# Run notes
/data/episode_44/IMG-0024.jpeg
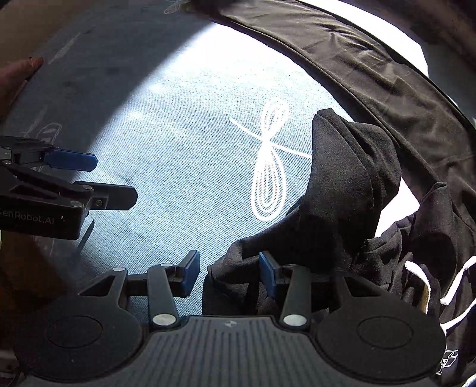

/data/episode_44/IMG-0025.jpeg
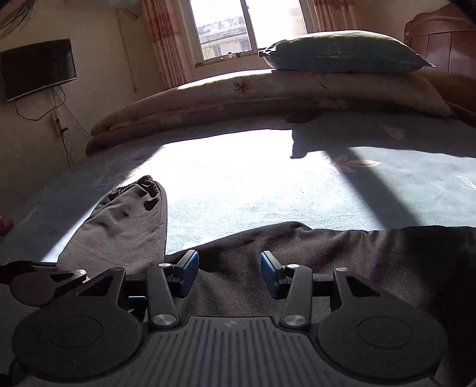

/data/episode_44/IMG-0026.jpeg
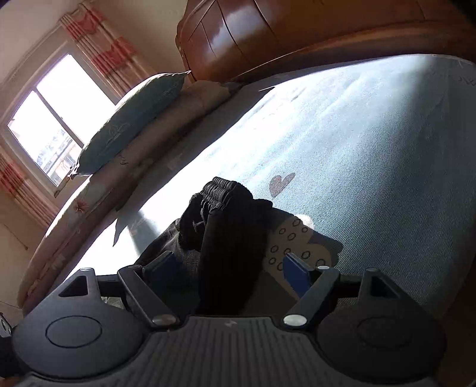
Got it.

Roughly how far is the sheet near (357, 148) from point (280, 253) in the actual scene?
~15.2 cm.
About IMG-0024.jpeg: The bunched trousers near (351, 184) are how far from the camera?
~14.9 cm.
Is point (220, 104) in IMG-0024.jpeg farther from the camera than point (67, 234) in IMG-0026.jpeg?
No.
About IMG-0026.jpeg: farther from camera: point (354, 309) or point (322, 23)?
Point (322, 23).
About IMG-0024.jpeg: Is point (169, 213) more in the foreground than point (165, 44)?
Yes.
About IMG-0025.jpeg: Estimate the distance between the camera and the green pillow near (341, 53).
~57.9 cm.
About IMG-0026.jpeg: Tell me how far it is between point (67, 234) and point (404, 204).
~124.6 cm.
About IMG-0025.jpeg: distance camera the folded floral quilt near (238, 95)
~80.6 cm.
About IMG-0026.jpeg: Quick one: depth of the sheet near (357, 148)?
~22.5 cm.
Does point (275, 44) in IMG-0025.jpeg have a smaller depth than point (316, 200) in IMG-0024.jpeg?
No.
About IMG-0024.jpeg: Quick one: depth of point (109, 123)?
~25.3 cm.
